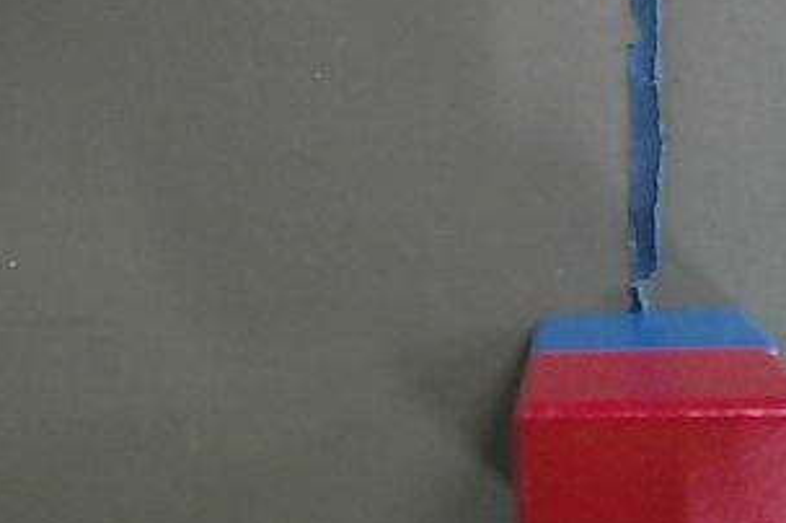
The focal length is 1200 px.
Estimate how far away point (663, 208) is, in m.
0.29
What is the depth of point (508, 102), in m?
0.29
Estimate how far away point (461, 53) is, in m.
0.29
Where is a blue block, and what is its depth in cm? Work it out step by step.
Pixel: (704, 327)
Edge pixels: (536, 331), (764, 331)
Apparent size = 764 − 536 = 228 px
Real size ≈ 5.1 cm
Depth = focal length × real size / apparent size = 1200 × 5.1 / 228 = 26.8 cm
